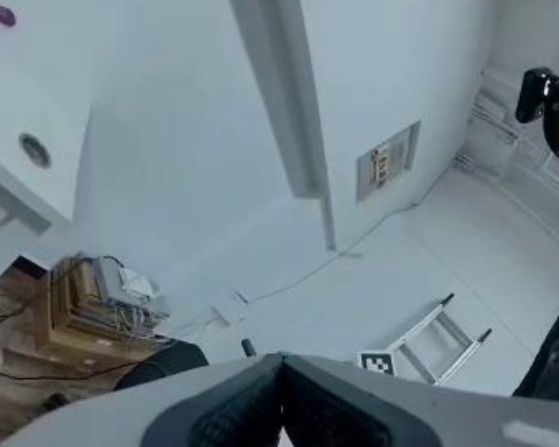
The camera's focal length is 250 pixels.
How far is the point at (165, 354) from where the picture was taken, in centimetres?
About 68.7 centimetres from the camera.
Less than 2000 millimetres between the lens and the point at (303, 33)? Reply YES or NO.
YES
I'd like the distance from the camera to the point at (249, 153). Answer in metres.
Close to 1.101 metres.
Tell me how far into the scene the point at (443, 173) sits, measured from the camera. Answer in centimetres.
The camera is 213.8 centimetres from the point at (443, 173).
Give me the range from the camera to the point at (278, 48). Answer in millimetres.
The camera is 830 millimetres from the point at (278, 48).
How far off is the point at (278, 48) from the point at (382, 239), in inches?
About 63.1 inches apart.
